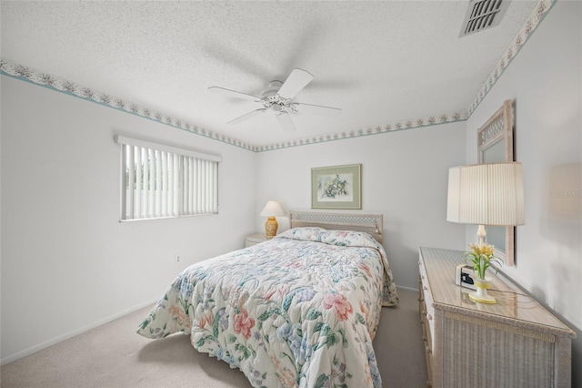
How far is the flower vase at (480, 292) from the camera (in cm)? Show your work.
Edge pixels: (469, 297), (494, 298)
Actual span ≈ 14.3 cm
Span in pixels = √((494 - 469)² + (298 - 297)²) = 25 px
Focal length ≈ 210 px
Distance = focal length · actual span / span in pixels = 210 · 14.3 / 25 = 120.1 cm
